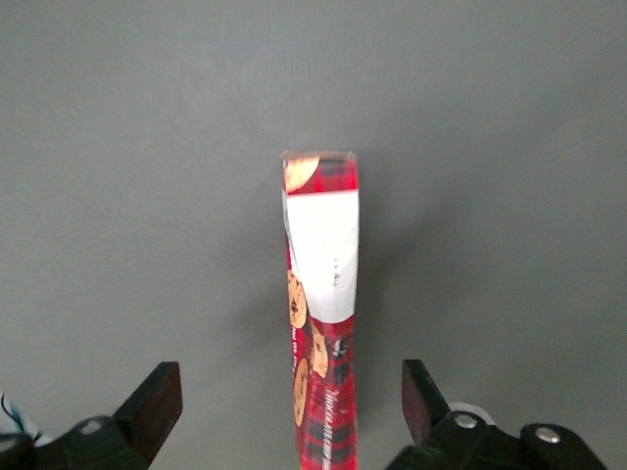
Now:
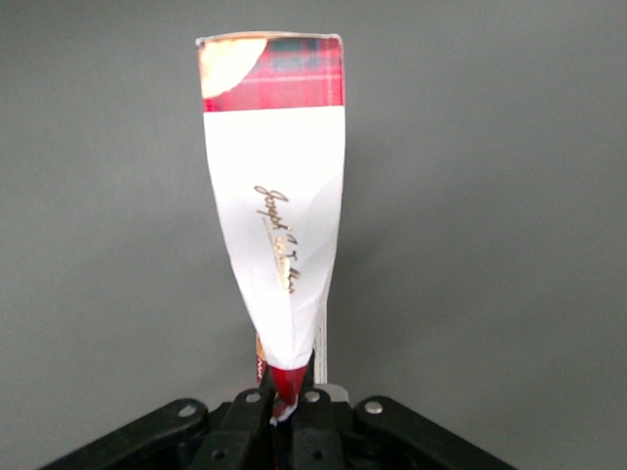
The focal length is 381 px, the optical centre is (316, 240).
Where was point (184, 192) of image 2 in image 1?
[221, 79]
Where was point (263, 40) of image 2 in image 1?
moved
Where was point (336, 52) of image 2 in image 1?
moved
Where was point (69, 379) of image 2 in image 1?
[140, 299]
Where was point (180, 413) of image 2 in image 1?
on the gripper
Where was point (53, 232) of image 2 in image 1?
[95, 146]
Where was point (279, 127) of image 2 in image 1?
moved
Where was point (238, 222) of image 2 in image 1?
moved
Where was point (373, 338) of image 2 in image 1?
[447, 215]
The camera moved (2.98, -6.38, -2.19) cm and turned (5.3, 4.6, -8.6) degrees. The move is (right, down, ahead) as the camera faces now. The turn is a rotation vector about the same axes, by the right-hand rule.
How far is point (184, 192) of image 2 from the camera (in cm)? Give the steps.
In image 1: (221, 79)
Lens distortion: small
With the camera's turn undone = (221, 79) rotated by (-5.3, -4.6, 8.6) degrees = (214, 102)
Disparity in y = 102 - 192 = -90 px
Pixels from centre = 102 - 240 = -138 px
Depth = (focal length * move down - pixels from centre * move ahead) / disparity = (381 * (-6.38) - (-138) * (-2.19)) / (-90) = (-2430.78 - 302.22) / (-90) = -2733 / (-90) = 30.4 cm
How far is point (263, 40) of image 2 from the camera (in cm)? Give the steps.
In image 1: it moved, so can't triangulate
Depth by eye ~ 10.3 cm
